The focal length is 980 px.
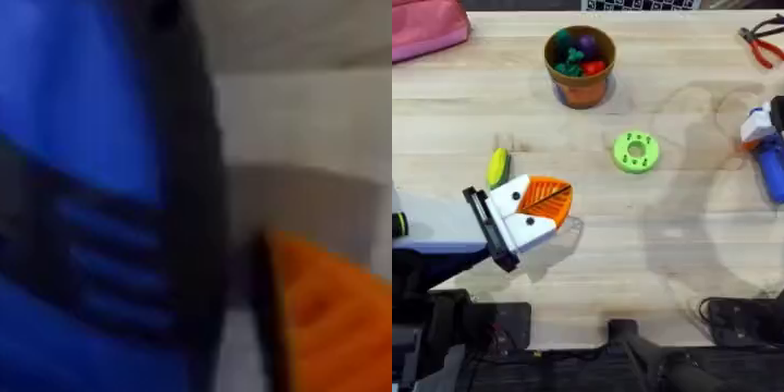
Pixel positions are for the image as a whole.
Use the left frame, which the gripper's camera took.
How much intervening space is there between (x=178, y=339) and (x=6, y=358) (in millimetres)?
31

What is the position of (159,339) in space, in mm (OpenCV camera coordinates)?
(-6, 24, 166)

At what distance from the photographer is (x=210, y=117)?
18.4 centimetres

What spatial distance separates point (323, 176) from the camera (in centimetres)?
19.6

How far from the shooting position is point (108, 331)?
0.16m

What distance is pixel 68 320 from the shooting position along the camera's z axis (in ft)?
0.53

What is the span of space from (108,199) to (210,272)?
32mm

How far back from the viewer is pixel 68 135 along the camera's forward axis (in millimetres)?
170

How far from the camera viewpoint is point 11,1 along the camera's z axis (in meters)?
0.16

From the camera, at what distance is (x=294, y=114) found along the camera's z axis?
188mm

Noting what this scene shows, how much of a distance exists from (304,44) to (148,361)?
0.06m

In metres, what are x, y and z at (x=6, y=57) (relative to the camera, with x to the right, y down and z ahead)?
(-0.031, -0.023, 0.160)

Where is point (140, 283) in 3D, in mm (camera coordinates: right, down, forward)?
(-9, 14, 159)

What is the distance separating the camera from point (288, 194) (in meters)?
0.20

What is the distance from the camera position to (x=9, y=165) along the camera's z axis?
153 millimetres

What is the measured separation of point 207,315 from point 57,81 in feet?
0.17

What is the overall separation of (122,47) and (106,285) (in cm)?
3.9
